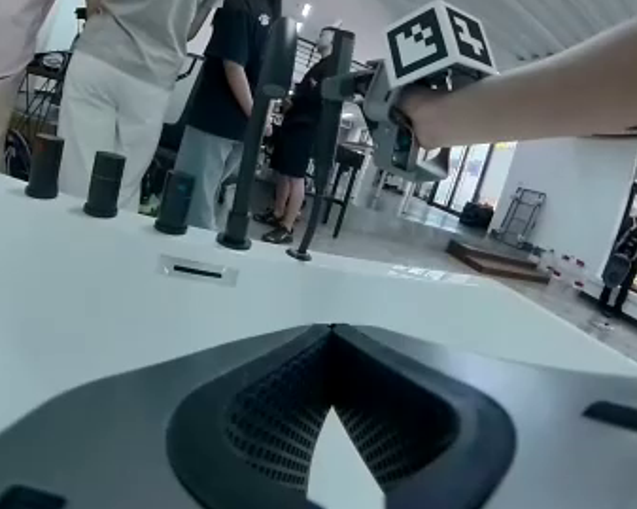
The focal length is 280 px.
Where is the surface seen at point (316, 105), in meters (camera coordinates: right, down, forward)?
(-0.017, -1.052, 1.834)

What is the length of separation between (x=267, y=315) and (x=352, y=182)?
2216 millimetres

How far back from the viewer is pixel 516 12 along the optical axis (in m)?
1.832

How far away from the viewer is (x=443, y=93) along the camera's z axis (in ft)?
0.696

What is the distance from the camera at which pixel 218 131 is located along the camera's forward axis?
942 mm

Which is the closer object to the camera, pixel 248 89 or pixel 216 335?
pixel 216 335

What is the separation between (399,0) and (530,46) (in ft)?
5.536

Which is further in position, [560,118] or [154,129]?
[154,129]

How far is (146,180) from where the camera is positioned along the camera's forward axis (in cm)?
153.6

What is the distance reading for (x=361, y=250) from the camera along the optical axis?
2544mm

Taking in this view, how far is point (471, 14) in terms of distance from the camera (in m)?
2.160

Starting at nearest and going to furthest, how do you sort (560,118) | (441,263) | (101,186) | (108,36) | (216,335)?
(560,118) → (101,186) → (216,335) → (108,36) → (441,263)

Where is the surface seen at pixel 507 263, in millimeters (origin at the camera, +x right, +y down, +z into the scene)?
(2496, 217, 3439)

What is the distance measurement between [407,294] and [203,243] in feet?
1.185

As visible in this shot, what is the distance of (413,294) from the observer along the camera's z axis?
528 millimetres

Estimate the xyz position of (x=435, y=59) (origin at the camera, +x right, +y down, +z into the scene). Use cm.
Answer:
(9.5, -15.1, 18.2)

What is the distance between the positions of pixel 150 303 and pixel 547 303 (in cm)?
362.6

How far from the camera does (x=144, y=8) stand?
22.05 inches

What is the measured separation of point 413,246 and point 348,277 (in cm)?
292.8

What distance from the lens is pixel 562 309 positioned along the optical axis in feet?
8.660

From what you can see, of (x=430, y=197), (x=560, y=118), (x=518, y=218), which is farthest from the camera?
(x=430, y=197)

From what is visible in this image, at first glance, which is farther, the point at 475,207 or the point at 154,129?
the point at 475,207

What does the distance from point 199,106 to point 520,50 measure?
3787 millimetres
